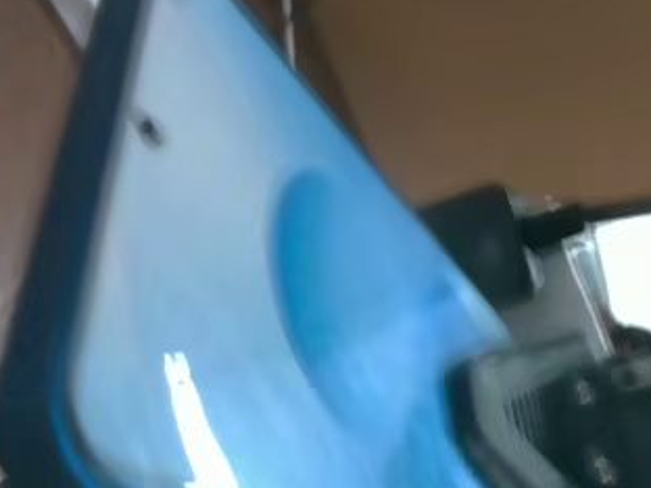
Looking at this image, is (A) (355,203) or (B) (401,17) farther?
(B) (401,17)

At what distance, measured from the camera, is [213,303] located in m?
0.08

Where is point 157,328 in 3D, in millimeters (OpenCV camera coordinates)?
(-16, 8, 68)

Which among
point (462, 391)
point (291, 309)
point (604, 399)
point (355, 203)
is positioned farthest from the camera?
point (604, 399)

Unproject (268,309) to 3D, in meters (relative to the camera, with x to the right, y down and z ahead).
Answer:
(-0.007, 0.008, 0.086)

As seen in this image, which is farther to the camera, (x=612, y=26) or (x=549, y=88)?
(x=549, y=88)

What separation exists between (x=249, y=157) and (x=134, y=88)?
2.0 cm

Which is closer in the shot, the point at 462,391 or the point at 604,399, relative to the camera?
the point at 462,391

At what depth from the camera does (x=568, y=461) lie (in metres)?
0.17

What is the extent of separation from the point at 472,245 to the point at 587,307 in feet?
0.14

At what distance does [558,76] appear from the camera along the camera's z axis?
79.2 centimetres

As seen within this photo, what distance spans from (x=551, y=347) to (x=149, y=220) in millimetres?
134

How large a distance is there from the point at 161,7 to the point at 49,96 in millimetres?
373

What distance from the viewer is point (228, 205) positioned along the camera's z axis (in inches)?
3.32

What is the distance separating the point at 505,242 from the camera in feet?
0.74

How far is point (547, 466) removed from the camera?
6.36 inches

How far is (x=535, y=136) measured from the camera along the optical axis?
2.807ft

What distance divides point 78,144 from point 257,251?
25mm

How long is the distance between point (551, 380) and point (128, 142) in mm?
138

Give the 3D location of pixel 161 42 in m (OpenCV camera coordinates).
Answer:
(-0.018, -0.023, 0.080)

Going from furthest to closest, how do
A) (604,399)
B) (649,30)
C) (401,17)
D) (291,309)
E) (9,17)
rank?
(401,17), (649,30), (9,17), (604,399), (291,309)

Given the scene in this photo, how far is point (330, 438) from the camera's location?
9.2 cm

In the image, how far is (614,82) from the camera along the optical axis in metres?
0.78
